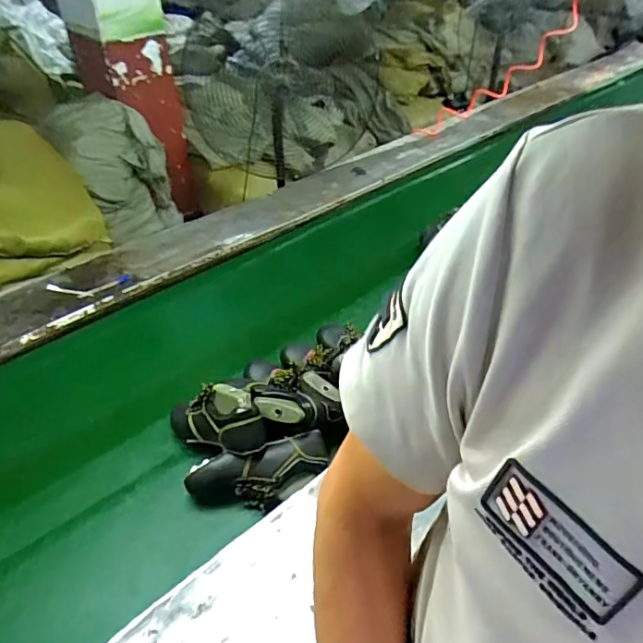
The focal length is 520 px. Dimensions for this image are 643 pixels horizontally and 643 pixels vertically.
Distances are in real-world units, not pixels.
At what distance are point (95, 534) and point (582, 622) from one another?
926 millimetres

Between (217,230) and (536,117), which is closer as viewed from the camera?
(217,230)

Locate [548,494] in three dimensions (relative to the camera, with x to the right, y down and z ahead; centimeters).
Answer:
(9.0, 6.9, 20.6)

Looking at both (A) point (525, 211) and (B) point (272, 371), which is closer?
(A) point (525, 211)

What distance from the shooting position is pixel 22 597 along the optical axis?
867 mm

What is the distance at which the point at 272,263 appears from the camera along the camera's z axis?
5.272 feet

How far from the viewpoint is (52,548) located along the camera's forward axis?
3.044ft

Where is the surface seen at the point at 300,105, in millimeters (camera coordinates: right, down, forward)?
(-97, -1009, 2418)

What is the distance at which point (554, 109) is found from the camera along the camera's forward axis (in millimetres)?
2434

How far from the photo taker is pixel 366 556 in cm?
40.7

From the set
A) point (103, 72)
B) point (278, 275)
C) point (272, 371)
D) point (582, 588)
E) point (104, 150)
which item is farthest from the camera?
point (103, 72)

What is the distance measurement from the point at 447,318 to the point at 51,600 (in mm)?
920

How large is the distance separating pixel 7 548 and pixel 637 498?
1091mm

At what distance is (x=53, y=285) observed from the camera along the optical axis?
140.5 cm

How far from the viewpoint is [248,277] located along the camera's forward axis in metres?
1.57

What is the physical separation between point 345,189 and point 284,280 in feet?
1.42

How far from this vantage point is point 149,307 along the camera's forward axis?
140.9 cm

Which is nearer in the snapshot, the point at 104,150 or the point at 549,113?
the point at 104,150

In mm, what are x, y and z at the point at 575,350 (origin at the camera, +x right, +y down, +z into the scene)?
(100, 12, 205)

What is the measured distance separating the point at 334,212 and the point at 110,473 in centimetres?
109.0

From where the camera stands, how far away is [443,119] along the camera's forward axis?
2302mm

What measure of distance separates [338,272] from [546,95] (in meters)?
1.50

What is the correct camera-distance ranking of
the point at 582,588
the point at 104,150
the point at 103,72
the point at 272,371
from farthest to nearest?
the point at 103,72, the point at 104,150, the point at 272,371, the point at 582,588
